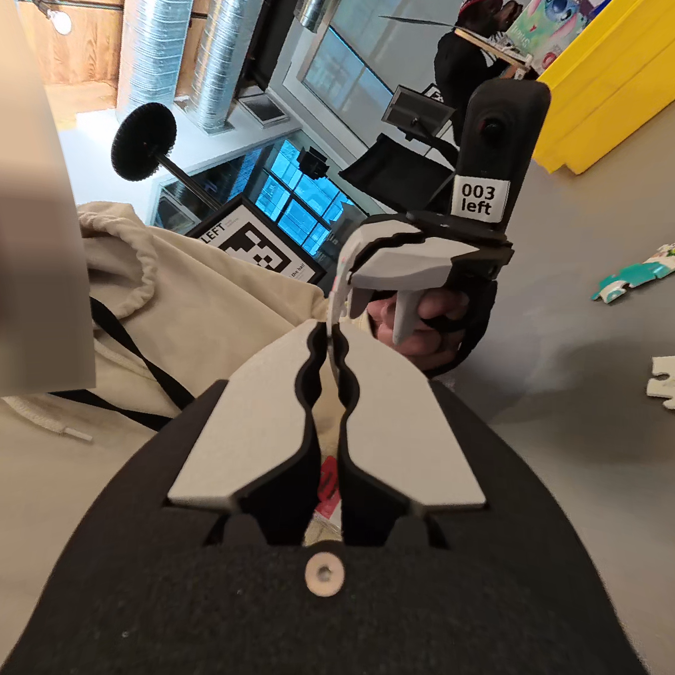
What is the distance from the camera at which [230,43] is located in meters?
3.005

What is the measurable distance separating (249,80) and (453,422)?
5.894 metres

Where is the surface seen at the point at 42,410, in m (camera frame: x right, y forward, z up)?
(-0.218, 0.229, -0.055)

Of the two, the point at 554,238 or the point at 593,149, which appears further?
the point at 593,149

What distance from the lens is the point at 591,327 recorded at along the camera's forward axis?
0.233 meters

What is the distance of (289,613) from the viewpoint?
1.69 inches

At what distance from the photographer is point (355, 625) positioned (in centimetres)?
4.2

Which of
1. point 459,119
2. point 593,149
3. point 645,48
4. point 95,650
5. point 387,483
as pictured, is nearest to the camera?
point 95,650

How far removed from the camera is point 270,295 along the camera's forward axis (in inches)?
17.33

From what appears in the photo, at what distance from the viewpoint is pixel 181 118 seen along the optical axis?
339.0 centimetres

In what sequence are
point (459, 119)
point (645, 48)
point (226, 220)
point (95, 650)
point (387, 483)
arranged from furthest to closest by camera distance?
1. point (459, 119)
2. point (226, 220)
3. point (645, 48)
4. point (387, 483)
5. point (95, 650)

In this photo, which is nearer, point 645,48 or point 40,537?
point 40,537

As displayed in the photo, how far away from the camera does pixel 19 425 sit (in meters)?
0.221

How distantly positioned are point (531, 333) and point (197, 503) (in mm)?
292

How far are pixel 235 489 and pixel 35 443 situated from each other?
0.254 meters

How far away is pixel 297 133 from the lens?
196.79 inches

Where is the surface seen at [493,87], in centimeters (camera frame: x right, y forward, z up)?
(9.2, 20.2, 14.8)

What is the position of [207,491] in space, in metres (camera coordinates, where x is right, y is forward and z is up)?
(-0.026, 0.062, -0.031)

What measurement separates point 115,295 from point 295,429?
33.2 centimetres

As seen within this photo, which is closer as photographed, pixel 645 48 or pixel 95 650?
pixel 95 650

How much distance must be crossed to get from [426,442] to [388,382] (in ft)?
0.075

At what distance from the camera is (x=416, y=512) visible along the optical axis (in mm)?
61

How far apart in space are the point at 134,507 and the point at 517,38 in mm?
1658
